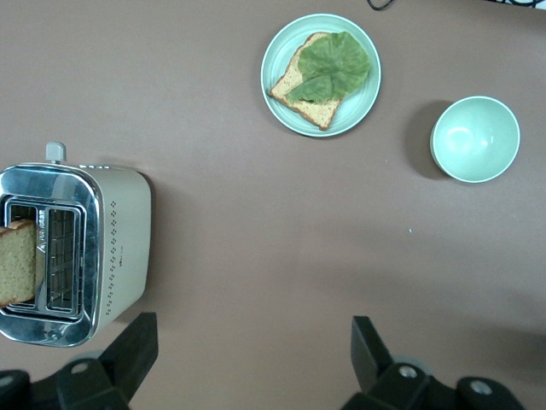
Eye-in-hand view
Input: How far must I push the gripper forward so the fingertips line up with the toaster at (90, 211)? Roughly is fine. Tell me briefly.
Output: Roughly 27 cm ahead of the tips.
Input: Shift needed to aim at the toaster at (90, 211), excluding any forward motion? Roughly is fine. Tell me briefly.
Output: Translate 23 cm left and 4 cm up.
